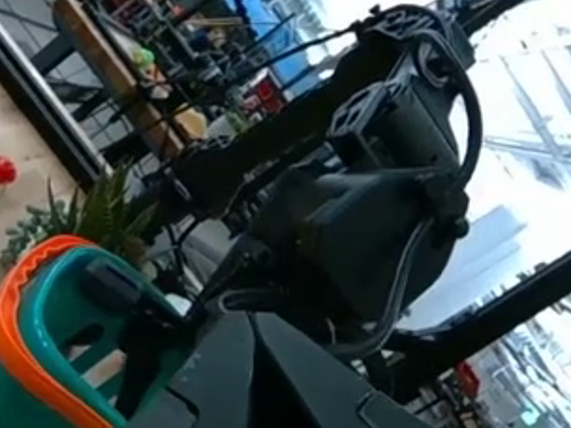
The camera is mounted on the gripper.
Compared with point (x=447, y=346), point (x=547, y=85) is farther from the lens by 11 feet.
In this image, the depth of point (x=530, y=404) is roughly 15 feet.
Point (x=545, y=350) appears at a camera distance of 15 feet.
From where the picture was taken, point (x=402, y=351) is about 3 feet away.
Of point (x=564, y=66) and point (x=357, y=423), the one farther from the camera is point (x=564, y=66).
